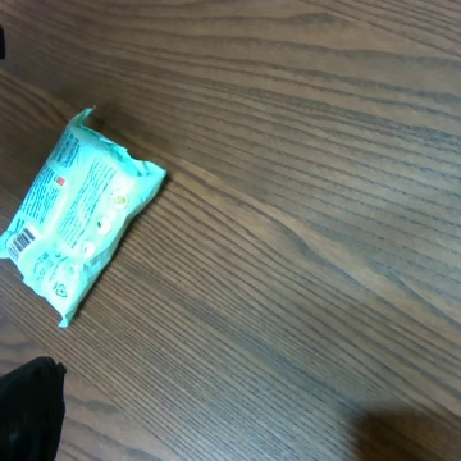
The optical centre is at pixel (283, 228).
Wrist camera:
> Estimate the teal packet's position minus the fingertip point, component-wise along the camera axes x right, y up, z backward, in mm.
(-115, 61, -159)
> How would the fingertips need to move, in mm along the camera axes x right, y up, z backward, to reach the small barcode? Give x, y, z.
(-179, 24, -184)
